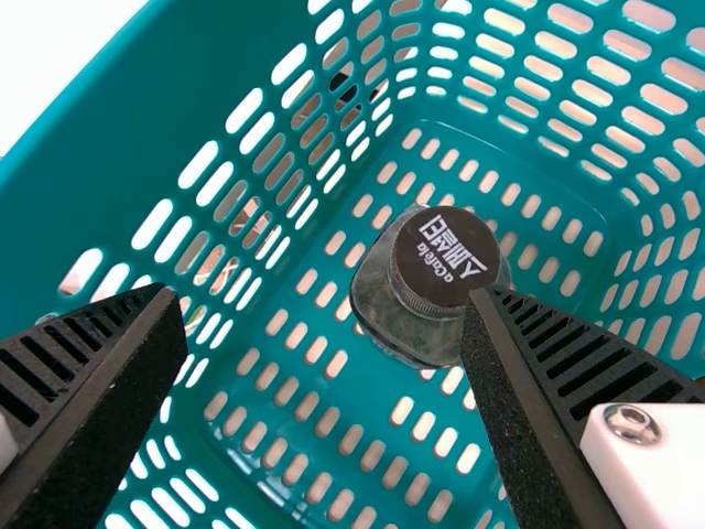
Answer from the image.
The spot at pixel (673, 421) or the spot at pixel (202, 35), which one's closer?

the spot at pixel (673, 421)

camera distance: the spot at pixel (622, 487) less than the black-capped bottle at pixel (426, 282)? (Y/N)

Y

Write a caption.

A robot gripper reaches toward a dark-lidded jar in a teal basket.

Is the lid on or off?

On, closed

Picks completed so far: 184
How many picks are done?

184 picks have been completed so far.

Find the distance between the spot at pixel (66, 147) and the camera.

14 cm

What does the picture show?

A gripper with dark, ridged fingers is positioned over a clear container with a dark lid inside a slotted teal plastic basket.

For the teal basket at pixel (99, 99) and the spot at pixel (296, 251), which is farther from the camera?

the spot at pixel (296, 251)

